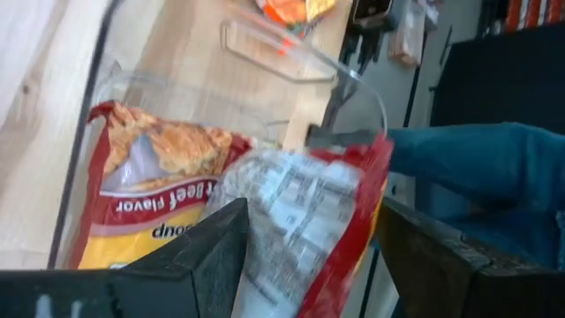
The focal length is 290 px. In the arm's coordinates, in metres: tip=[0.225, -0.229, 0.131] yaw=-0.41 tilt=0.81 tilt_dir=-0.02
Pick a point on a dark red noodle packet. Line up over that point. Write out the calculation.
Dark red noodle packet: at (300, 199)
Going straight down, the gripper lands at: (203, 186)
Offset right in the picture ≈ -0.011 m (measured in the arm's xy plane; from this camera angle, the point appears right of the landing spot)
Offset up in the picture ≈ 0.007 m (measured in the arm's xy plane; from this camera angle, the point appears below the landing spot)
Picture right, in the arm's axes = (cos(yaw), sin(yaw)) = (cos(-0.41), sin(-0.41)) = (0.917, -0.399)
Picture up, in the arm's axes = (-sin(yaw), cos(yaw)) = (0.399, 0.917)
Move = offset right × picture right + offset up × picture up = -0.011 × (0.917, -0.399) + 0.007 × (0.399, 0.917) = (-0.007, 0.011) m
New position = tip + move = (0.225, -0.229) + (-0.007, 0.011) = (0.218, -0.218) m
Distance to move = √((-0.007)² + 0.011²) = 0.013 m
Lined up before the move (within 0.02 m)? 0.013 < 0.02, so yes
